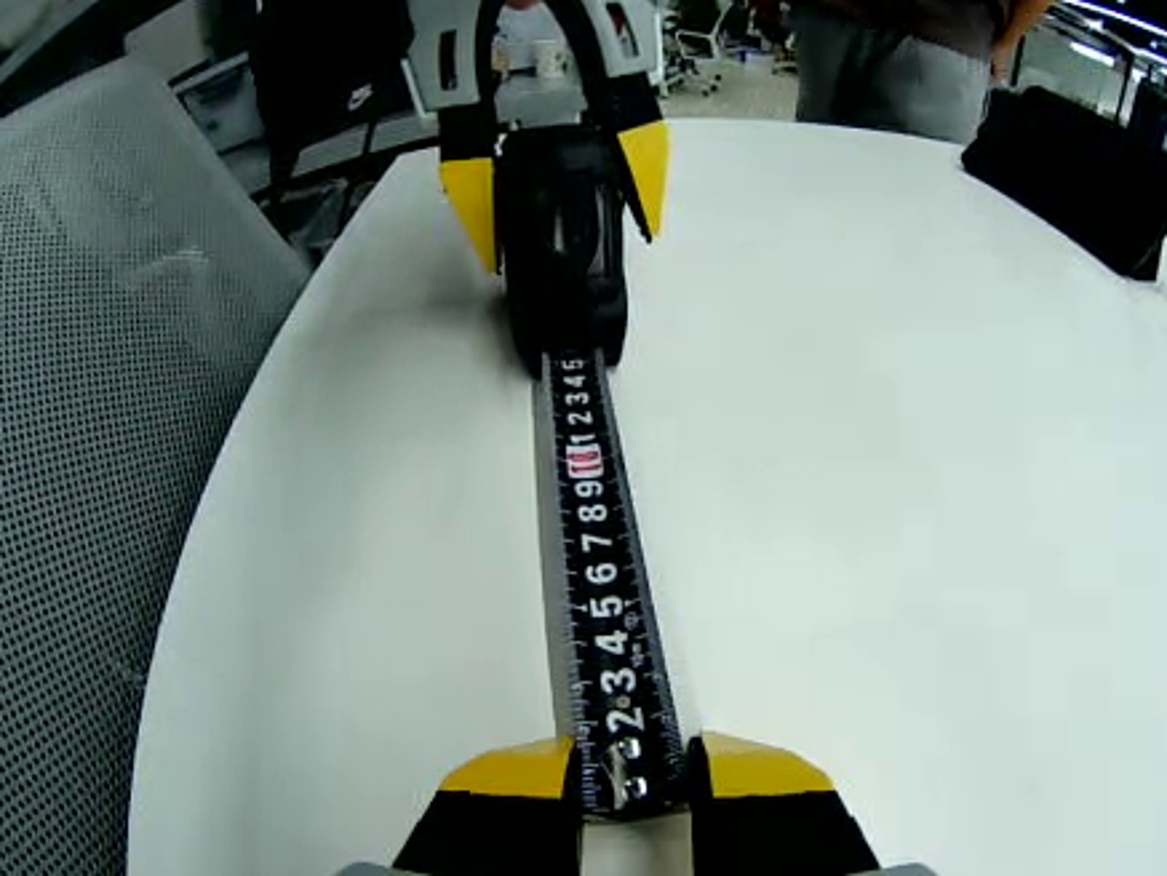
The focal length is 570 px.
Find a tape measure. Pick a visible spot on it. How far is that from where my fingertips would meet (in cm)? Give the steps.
Where the fingertips would meet: pixel (636, 733), depth: about 12.5 cm
Tape measure: pixel (607, 652), depth: about 13.2 cm
Forward = object depth - fingertip depth = 13.2 - 12.5 = 0.7 cm
Right of the fingertips: about -0.7 cm
Down from the fingertips: about -1.9 cm
Straight-line distance = sqrt(forward^2 + right^2 + down^2) = sqrt(0.7^2 + (-0.7)^2 + (-1.9)^2) = 2.1 cm
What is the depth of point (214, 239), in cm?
23.8
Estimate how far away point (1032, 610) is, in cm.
14.1
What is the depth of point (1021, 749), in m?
0.114
